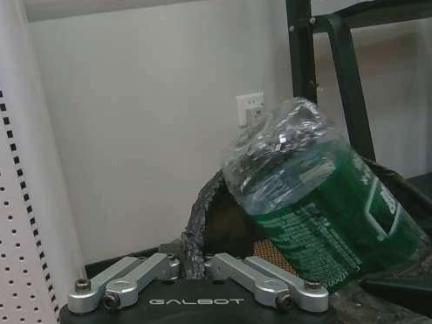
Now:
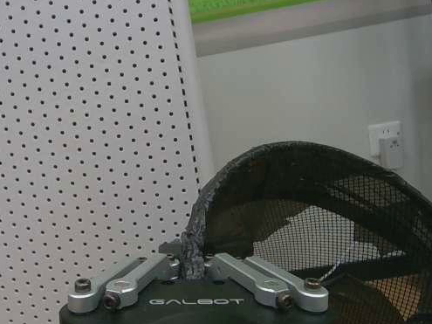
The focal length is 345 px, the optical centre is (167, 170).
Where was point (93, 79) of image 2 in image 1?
out of view
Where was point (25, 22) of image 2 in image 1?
out of view
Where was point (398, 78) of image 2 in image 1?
[260, 50]
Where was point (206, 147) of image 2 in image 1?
[23, 105]
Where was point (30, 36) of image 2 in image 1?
out of view
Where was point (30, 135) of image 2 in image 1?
out of view
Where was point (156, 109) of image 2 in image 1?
out of view
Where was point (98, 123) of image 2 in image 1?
out of view
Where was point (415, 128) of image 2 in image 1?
[276, 99]
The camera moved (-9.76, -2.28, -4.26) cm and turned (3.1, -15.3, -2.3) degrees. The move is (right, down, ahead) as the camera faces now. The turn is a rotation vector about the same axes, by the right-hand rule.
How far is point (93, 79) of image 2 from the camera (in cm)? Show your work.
In image 1: out of view, so can't triangulate
Estimated depth ≈ 41.3 cm
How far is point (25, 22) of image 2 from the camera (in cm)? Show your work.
In image 1: out of view, so can't triangulate
Estimated depth ≈ 40.7 cm
